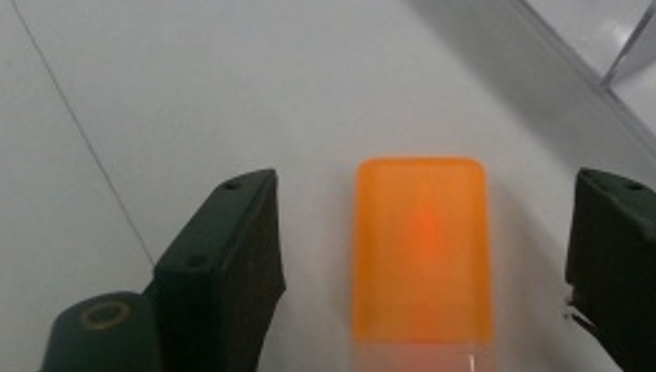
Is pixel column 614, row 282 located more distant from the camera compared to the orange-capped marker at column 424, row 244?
no
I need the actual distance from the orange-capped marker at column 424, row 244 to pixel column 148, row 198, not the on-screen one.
~6.9 cm
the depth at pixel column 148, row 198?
~13.5 cm
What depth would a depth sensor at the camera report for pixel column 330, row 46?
~14.2 cm
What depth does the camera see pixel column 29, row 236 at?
~13.6 cm
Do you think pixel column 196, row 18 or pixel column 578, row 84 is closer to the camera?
pixel column 578, row 84
